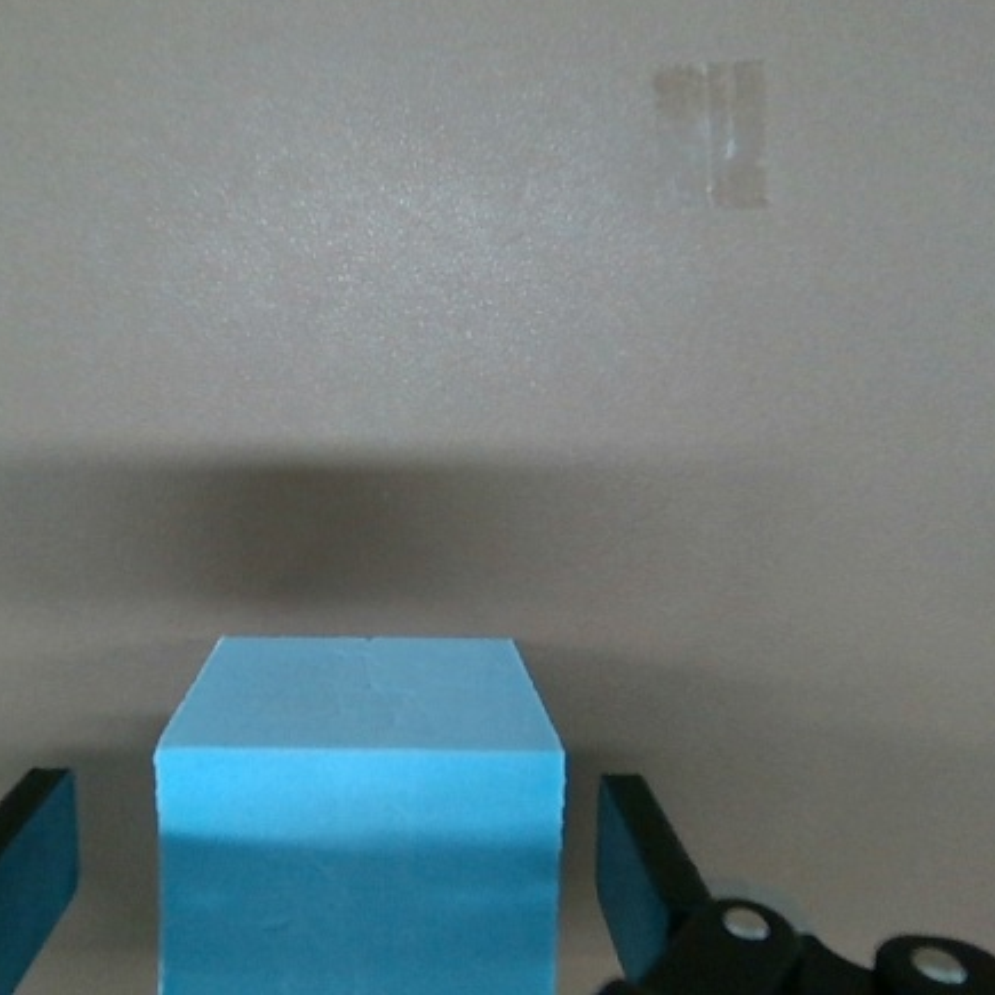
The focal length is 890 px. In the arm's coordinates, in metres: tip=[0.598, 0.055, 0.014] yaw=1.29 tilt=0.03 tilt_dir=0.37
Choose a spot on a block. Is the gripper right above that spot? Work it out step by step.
Block: at (360, 815)
Spot straight below the gripper: (340, 791)
Error right in the picture: about 0.005 m
Error up in the picture: about 0.012 m, ignoring height (the point only appears below the landing spot because of the viewpoint)
Picture right, in the arm's axes = (cos(yaw), sin(yaw)) = (cos(1.29), sin(1.29)) = (0.277, 0.961)
Picture up, in the arm's axes = (-sin(yaw), cos(yaw)) = (-0.961, 0.277)
Move = error right * picture right + error up * picture up = 0.005 * (0.277, 0.961) + 0.012 * (-0.961, 0.277) = (-0.010, 0.008) m
Target = tip + move = (0.598, 0.055) + (-0.010, 0.008) = (0.588, 0.063) m
Length of the move = sqrt((-0.010)^2 + 0.008^2) = 0.013 m
Lined up (within 0.02 m)? 0.013 < 0.02, so yes
